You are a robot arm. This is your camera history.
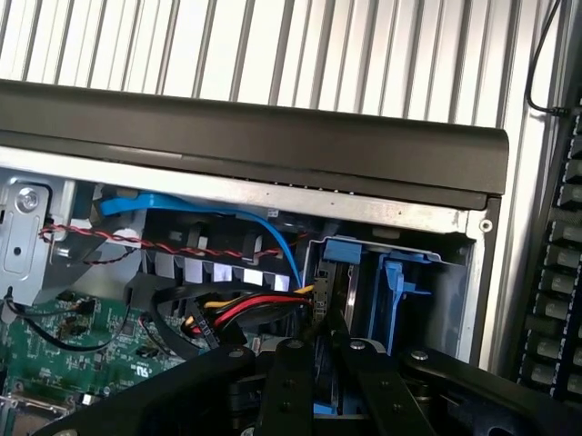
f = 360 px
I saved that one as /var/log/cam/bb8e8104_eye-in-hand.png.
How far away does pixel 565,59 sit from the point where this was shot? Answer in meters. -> 0.304 m.
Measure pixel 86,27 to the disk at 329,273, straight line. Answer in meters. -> 0.397 m.
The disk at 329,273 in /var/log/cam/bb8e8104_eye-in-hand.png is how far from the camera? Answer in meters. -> 0.168 m.
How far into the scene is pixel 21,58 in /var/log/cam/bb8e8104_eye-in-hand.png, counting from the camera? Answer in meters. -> 0.391 m.
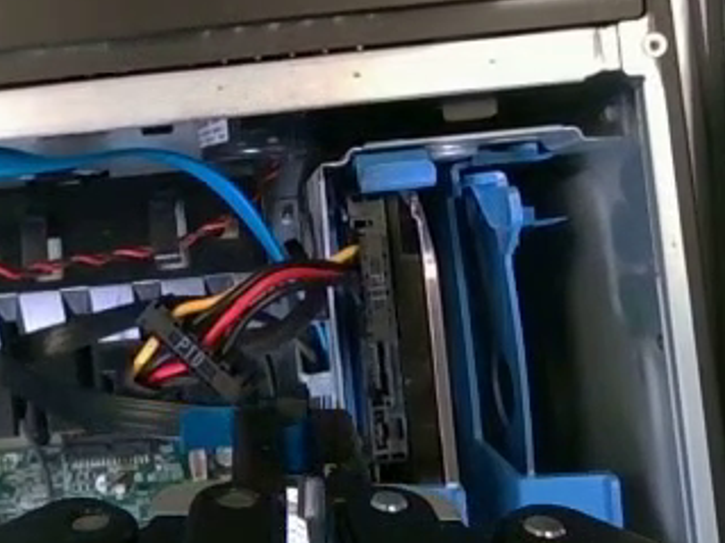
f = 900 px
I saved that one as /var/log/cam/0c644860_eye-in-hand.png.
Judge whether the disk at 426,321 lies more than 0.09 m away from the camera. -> Yes.
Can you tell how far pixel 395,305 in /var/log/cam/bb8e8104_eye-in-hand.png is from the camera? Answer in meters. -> 0.181 m.
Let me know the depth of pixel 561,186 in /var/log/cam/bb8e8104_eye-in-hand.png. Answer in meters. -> 0.275 m.
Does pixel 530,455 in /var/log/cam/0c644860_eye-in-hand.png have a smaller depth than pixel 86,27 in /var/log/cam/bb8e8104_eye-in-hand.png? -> Yes.
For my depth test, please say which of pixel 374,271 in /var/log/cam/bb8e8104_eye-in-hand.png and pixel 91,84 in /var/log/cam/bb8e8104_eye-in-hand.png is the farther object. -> Pixel 91,84 in /var/log/cam/bb8e8104_eye-in-hand.png.
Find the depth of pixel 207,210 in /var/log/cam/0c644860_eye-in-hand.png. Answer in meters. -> 0.246 m.
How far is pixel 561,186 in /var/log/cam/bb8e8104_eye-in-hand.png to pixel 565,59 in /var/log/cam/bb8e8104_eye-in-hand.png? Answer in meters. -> 0.118 m.
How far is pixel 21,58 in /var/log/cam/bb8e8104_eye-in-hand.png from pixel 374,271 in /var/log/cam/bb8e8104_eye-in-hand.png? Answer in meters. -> 0.446 m.
